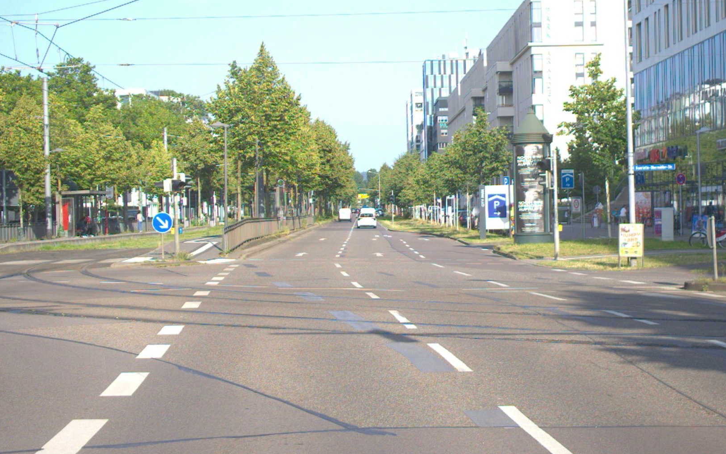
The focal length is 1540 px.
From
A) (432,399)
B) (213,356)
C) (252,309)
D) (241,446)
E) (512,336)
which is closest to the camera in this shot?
(241,446)

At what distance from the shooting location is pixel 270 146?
2920 inches

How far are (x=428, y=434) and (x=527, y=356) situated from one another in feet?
16.7

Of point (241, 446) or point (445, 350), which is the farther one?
point (445, 350)

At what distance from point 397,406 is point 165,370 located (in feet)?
10.7

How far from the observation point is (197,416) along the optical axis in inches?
431

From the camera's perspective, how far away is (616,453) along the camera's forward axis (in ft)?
30.5

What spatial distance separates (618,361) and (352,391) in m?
3.16

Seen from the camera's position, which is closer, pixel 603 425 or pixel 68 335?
pixel 603 425

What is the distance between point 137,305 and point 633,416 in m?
14.1

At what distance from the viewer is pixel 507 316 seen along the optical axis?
20.3m

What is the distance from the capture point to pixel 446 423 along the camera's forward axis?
418 inches

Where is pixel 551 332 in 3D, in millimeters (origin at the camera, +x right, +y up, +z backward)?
(2211, -1230, -17934)

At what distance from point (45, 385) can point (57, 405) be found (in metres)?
1.24

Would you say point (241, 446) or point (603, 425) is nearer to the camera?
point (241, 446)

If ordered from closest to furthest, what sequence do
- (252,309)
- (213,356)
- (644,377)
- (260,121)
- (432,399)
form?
1. (432,399)
2. (644,377)
3. (213,356)
4. (252,309)
5. (260,121)

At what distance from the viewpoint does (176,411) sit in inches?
445

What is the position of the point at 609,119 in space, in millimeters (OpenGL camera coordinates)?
(8841, 3840, -55048)

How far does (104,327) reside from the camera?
19.3 metres

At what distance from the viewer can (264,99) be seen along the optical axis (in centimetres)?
6570

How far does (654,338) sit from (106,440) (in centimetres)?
864

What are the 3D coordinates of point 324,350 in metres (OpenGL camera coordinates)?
(-0.39, -1.25, -15.62)

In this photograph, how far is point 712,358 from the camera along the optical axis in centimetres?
1464
